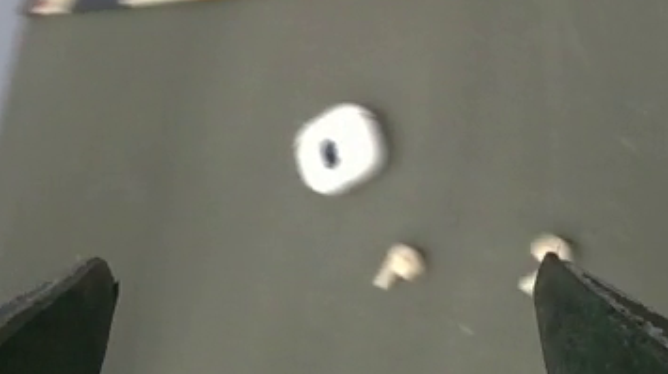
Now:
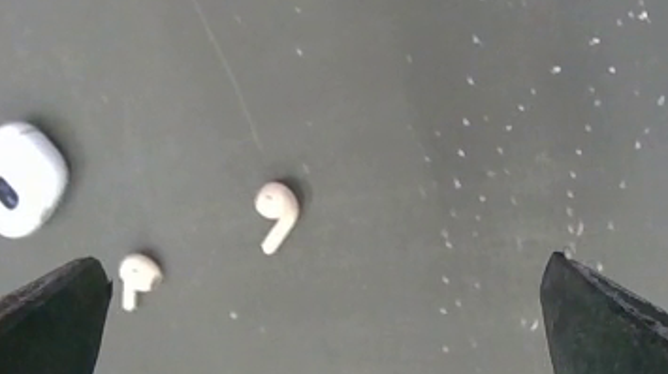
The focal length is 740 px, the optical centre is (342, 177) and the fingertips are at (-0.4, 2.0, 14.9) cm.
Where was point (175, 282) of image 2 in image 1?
[433, 283]
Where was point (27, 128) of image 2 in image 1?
[367, 114]
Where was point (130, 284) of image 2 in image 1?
[394, 267]
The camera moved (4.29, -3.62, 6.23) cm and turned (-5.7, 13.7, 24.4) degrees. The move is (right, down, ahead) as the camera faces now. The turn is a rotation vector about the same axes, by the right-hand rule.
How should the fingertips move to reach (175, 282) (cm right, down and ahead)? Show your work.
Same point in image 1: (433, 283)
Lens distortion: small
Corrected for the turn = (433, 283) rotated by (5.7, -13.7, -24.4) degrees = (280, 201)
Shift in x = 280 - 175 = 105 px
Pixels from centre = 280 - 342 = -62 px
Depth = (focal length * move right - pixels from centre * move ahead) / shift = (740 * 4.29 - (-62) * 6.23) / 105 = (3174.6 - (-386.26)) / 105 = 3560.86 / 105 = 33.9 cm
Right of the camera = (x - centre x) * depth / focal length = (175 - 342) * 33.9 / 740 = -7.7 cm
Down from the camera = (y - centre y) * depth / focal length = (282 - 177) * 33.9 / 740 = 4.8 cm
From the fingertips = (right, down, depth) - fingertips = (-7.7, 4.8, 33.9) - (-0.4, 2.0, 14.9) = (-7.3, 2.8, 19.0) cm
Is that point where the fingertips would close? no
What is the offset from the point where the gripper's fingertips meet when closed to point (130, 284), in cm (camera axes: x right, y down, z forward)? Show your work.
Same point in image 1: (394, 267)
Lens distortion: small
Corrected for the turn = (394, 267) rotated by (5.7, -13.7, -24.4) degrees = (239, 203)
Shift in x = 239 - 130 = 109 px
Pixels from centre = 239 - 342 = -103 px
Depth = (focal length * move right - pixels from centre * move ahead) / shift = (740 * 4.29 - (-103) * 6.23) / 109 = (3174.6 - (-641.69)) / 109 = 3816.29 / 109 = 35.0 cm
Right of the camera = (x - centre x) * depth / focal length = (130 - 342) * 35.0 / 740 = -10.0 cm
Down from the camera = (y - centre y) * depth / focal length = (284 - 177) * 35.0 / 740 = 5.1 cm
From the fingertips = (right, down, depth) - fingertips = (-10.0, 5.1, 35.0) - (-0.4, 2.0, 14.9) = (-9.6, 3.1, 20.1) cm
Is that point where the fingertips would close? no
